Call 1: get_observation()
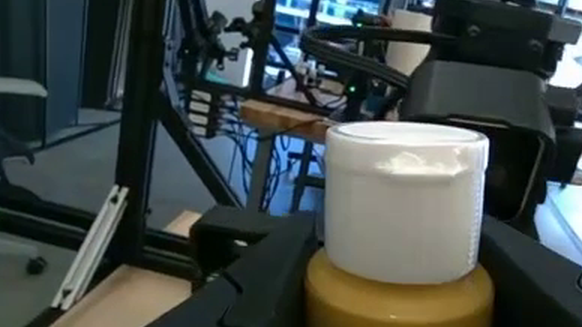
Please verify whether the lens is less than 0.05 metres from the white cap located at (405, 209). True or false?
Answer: False.
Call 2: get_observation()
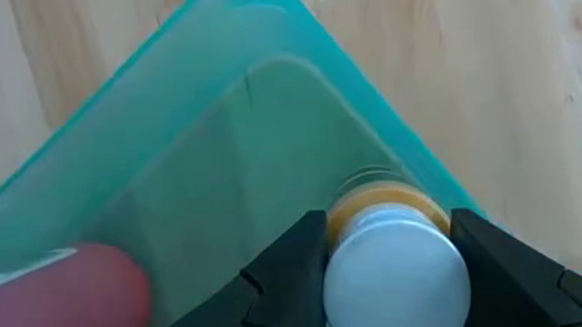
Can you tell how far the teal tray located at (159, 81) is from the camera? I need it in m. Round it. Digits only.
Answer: 0.16
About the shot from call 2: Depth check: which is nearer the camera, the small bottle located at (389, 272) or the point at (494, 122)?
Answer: small bottle located at (389, 272)
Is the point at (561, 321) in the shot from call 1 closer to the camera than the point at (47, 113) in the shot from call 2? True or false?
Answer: True.
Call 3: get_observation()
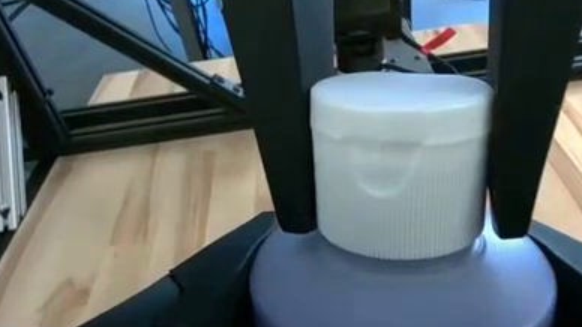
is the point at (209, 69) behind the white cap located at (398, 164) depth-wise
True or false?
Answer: True.
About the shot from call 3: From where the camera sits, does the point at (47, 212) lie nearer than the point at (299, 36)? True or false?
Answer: False.
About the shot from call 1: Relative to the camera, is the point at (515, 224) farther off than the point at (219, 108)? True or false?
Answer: False.
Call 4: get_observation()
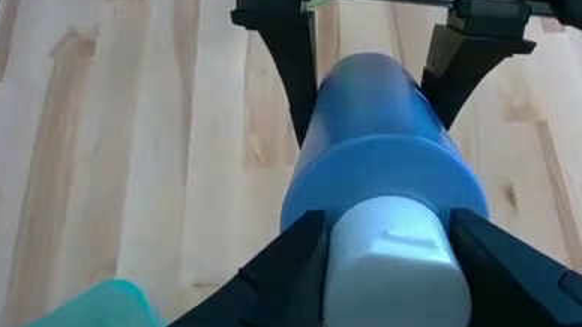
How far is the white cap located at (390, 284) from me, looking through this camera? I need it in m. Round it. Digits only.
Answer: 0.09
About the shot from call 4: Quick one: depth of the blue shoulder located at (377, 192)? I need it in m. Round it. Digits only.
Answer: 0.11
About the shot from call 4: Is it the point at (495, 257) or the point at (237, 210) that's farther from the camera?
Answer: point at (237, 210)
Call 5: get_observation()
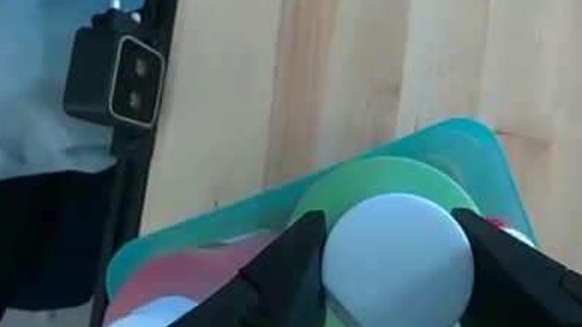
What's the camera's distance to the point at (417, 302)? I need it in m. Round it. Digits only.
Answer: 0.08
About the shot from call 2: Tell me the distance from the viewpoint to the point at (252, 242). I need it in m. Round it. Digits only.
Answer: 0.20
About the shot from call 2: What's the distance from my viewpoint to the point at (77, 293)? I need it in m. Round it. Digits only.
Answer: 0.17
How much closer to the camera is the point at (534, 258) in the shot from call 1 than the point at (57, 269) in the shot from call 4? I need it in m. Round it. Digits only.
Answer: 0.30
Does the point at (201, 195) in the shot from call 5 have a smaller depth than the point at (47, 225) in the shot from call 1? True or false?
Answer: True.
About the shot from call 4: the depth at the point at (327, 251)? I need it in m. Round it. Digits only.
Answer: 0.10
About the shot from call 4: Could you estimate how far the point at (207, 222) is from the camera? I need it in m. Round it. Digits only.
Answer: 0.39
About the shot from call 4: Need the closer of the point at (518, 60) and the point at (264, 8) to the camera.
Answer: point at (264, 8)
